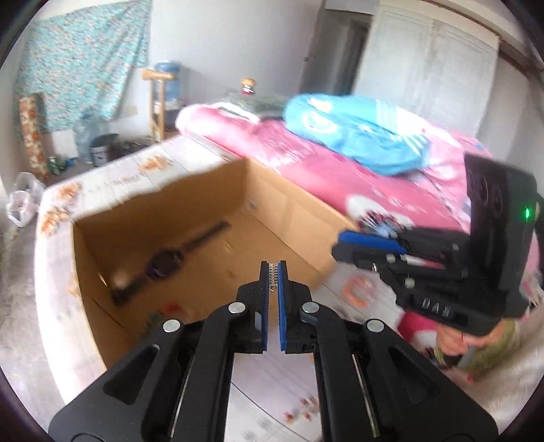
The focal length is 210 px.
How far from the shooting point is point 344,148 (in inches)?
26.21

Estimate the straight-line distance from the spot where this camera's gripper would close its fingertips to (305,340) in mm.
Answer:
69

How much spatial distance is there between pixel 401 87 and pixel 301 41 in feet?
4.81

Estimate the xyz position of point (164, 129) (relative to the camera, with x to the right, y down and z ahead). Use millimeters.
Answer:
(-539, -436, 869)

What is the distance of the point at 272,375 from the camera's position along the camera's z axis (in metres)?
0.19

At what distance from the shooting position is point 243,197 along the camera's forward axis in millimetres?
393

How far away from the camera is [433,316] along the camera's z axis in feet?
0.26

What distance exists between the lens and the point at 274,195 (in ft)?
1.09

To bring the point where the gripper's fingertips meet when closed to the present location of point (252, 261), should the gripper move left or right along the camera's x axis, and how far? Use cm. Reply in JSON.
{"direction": "left", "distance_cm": 3.3}

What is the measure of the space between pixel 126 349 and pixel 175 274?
0.14 m

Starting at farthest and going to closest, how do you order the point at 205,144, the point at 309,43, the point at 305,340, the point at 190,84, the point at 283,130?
the point at 309,43
the point at 190,84
the point at 283,130
the point at 205,144
the point at 305,340

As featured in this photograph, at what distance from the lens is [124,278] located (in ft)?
0.79

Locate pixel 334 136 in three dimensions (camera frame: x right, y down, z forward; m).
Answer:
(0.207, -0.272, 0.651)

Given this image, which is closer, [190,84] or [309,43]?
[190,84]

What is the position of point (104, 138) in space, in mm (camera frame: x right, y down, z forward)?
(-1378, -641, 1192)

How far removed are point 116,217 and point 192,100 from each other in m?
2.12

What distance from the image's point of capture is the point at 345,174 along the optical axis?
547mm

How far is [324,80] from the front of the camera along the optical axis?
2.75 m

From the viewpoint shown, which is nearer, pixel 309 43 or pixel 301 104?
pixel 301 104

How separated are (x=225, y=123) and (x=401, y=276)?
711 millimetres

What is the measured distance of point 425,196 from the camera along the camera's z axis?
610mm

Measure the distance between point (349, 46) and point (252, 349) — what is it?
3.58m

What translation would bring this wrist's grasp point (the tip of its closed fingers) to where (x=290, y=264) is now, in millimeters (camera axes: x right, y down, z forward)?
(27, 41, 196)

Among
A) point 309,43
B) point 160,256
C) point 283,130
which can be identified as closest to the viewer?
point 160,256

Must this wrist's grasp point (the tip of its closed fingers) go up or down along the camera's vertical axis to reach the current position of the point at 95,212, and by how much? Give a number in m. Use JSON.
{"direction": "up", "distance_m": 0.040}

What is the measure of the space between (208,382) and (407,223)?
19.88 inches
